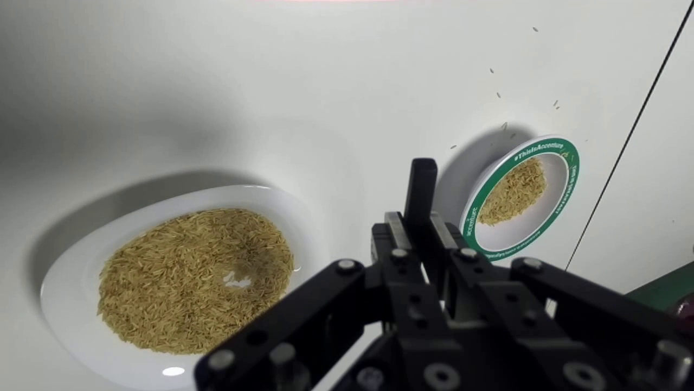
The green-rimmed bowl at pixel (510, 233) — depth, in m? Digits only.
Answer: 0.469
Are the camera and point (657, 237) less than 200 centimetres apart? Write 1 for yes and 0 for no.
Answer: 1
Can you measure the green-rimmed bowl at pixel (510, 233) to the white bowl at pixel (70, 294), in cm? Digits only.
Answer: 45.6
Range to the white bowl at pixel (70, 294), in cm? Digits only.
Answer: 26.5
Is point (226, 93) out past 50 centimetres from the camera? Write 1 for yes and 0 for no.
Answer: 0
